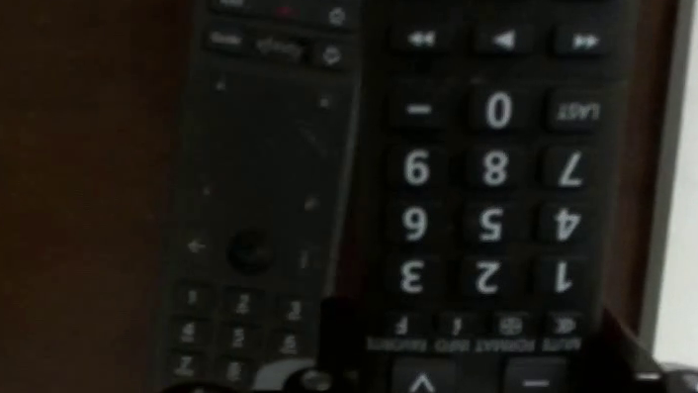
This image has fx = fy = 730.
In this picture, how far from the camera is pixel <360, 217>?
0.142 meters.
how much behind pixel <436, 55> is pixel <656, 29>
0.064 meters.
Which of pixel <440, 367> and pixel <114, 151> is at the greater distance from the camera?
Pixel <114, 151>.
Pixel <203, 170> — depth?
0.180 meters.
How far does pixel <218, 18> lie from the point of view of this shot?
0.175 meters.
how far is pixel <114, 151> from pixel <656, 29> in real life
0.150 meters.
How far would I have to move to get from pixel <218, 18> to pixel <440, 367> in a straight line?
0.096 meters.
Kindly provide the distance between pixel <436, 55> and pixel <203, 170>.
0.071 meters.
